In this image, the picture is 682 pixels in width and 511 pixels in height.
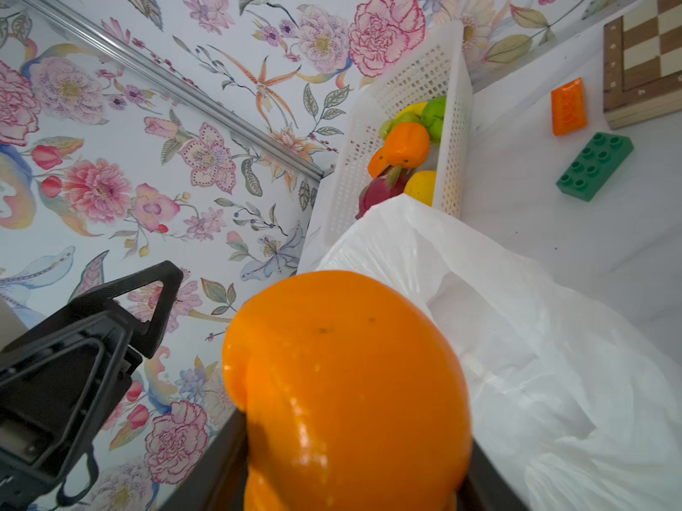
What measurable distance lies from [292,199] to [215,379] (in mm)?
509

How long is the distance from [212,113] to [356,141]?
16.42 inches

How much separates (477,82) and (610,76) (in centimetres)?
24.6

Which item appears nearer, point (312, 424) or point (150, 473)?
point (312, 424)

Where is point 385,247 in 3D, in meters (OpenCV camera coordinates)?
(0.031, -0.006, 0.201)

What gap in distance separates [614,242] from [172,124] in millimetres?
858

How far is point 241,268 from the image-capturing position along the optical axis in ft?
2.560

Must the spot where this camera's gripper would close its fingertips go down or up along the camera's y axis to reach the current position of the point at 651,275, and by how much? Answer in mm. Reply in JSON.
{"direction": "up", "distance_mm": 30}

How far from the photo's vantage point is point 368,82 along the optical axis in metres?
0.590

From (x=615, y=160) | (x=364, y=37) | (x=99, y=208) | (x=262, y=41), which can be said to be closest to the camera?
(x=615, y=160)

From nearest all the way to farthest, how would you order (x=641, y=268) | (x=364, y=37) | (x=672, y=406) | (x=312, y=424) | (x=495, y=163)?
1. (x=312, y=424)
2. (x=672, y=406)
3. (x=641, y=268)
4. (x=495, y=163)
5. (x=364, y=37)

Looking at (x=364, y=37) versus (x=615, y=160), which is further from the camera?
(x=364, y=37)

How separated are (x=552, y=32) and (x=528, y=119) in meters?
0.155

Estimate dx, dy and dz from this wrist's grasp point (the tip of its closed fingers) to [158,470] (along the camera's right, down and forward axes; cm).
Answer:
(-39.6, 39.2, 54.6)

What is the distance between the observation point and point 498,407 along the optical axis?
0.317 meters

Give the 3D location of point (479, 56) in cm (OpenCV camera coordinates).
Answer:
(24.2, -32.6, 48.6)

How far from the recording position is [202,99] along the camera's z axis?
0.721 metres

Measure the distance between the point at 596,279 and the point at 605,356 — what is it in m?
0.168

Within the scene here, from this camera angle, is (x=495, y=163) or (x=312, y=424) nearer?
(x=312, y=424)

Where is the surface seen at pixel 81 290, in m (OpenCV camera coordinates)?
(-0.527, 0.065, 0.581)

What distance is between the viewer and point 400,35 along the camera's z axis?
48.9 cm

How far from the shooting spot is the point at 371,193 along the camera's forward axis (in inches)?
19.00

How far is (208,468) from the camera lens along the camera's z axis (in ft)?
0.191

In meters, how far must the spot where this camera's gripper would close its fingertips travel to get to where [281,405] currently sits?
0.040

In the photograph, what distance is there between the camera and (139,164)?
0.653m

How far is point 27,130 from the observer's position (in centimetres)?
54.4

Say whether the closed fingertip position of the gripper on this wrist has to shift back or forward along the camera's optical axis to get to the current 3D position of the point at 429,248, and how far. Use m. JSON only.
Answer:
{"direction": "forward", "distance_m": 0.103}
